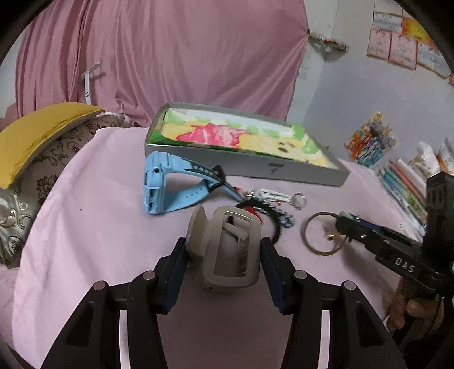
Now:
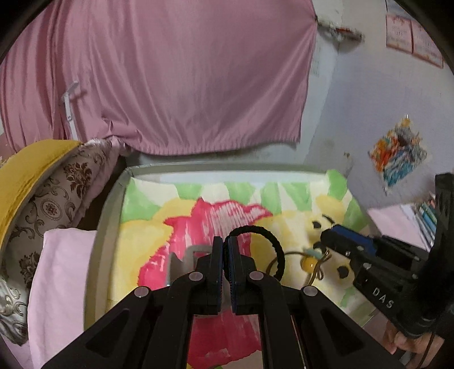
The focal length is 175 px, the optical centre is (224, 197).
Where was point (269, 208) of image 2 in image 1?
[251, 132]
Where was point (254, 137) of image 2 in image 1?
hidden
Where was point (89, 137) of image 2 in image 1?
hidden
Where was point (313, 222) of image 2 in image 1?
[280, 142]
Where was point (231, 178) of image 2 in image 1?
[228, 119]
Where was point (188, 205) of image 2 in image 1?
[203, 123]
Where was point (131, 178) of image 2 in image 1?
[169, 108]
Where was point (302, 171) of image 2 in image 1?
[274, 122]
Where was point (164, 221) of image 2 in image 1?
[190, 125]
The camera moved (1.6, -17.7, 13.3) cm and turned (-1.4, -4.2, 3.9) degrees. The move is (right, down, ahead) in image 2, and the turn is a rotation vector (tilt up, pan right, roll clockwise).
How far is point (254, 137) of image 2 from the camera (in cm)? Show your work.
Same point in image 1: hidden, so can't triangulate
Depth: about 110.0 cm
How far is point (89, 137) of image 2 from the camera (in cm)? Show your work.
Same point in image 1: hidden, so can't triangulate
Depth: about 86.3 cm
